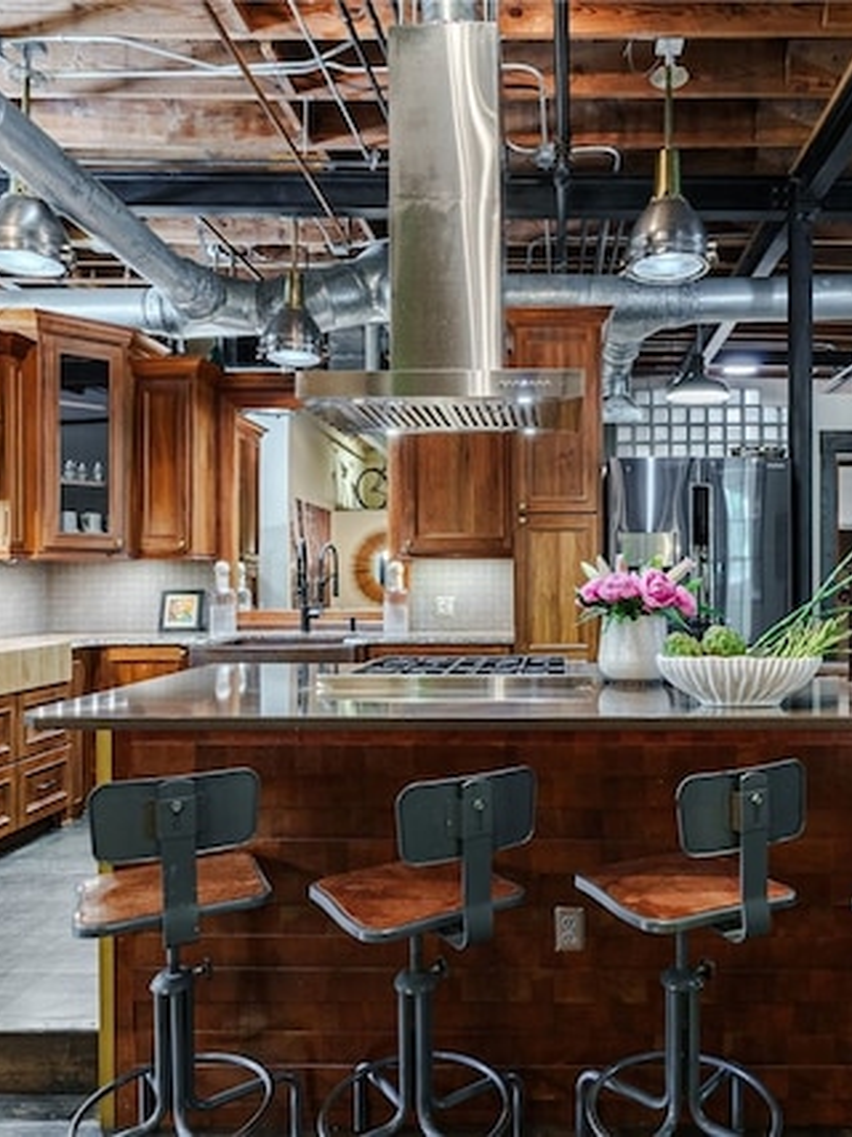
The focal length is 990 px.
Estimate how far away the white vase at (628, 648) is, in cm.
298.8
